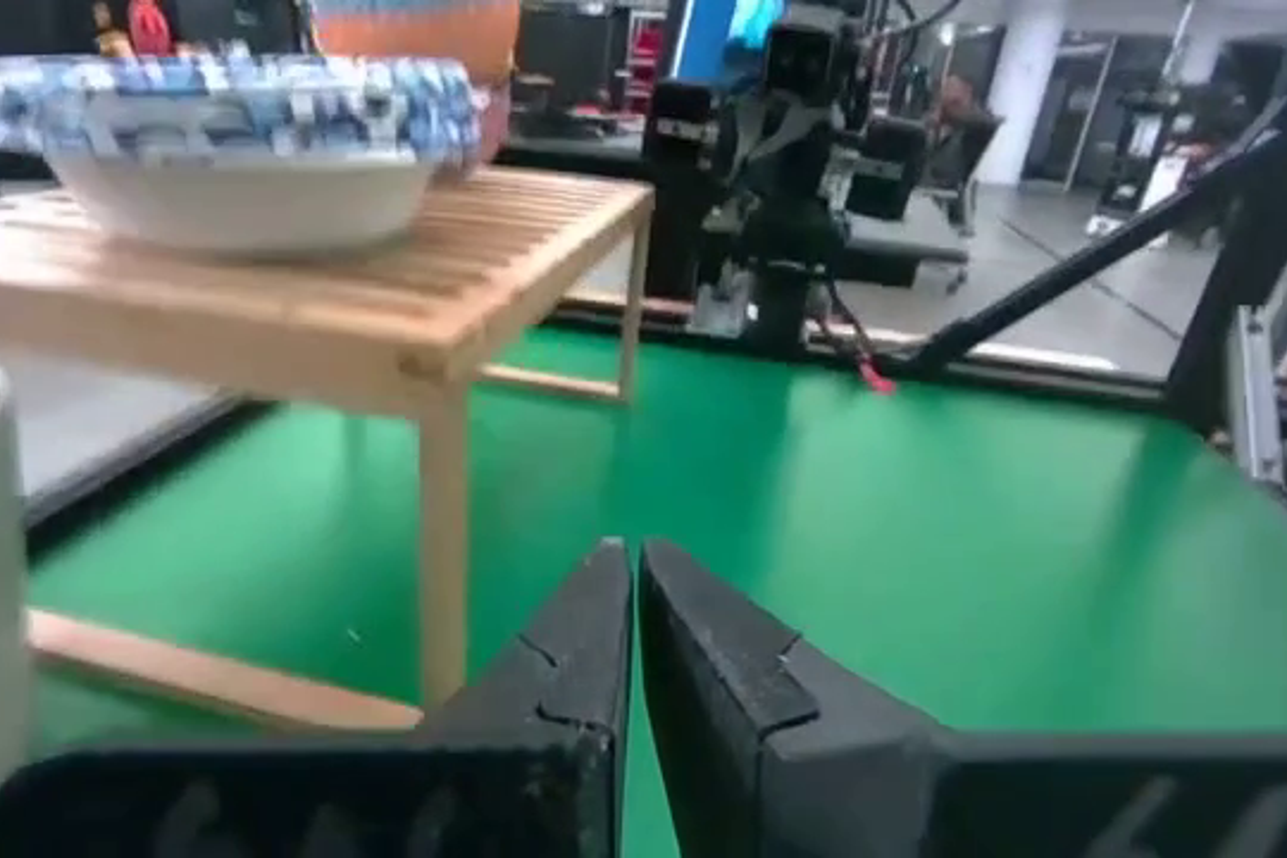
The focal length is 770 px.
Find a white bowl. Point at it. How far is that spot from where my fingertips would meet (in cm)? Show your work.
Where the fingertips would meet: at (637, 570), depth: about 11.0 cm
White bowl: at (258, 210), depth: about 25.1 cm
Forward = object depth - fingertip depth = 25.1 - 11.0 = 14.1 cm
Right of the fingertips: about -11.1 cm
Down from the fingertips: about -9.2 cm
Distance = sqrt(forward^2 + right^2 + down^2) = sqrt(14.1^2 + (-11.1)^2 + (-9.2)^2) = 20.2 cm
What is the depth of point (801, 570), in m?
0.428
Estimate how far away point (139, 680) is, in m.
0.318
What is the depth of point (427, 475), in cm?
24.1
